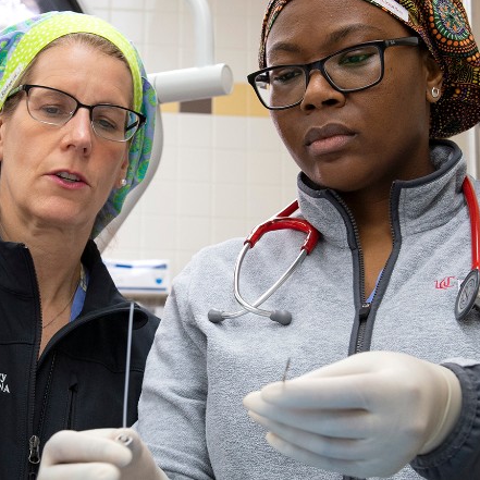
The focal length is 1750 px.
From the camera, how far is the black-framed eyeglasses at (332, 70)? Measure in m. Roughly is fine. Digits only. 1.5
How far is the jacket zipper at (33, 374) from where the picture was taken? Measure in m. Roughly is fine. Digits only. 1.6
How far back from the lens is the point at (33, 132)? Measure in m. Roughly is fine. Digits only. 1.6
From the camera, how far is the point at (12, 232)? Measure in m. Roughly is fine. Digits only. 1.7
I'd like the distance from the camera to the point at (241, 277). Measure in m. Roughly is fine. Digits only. 1.5
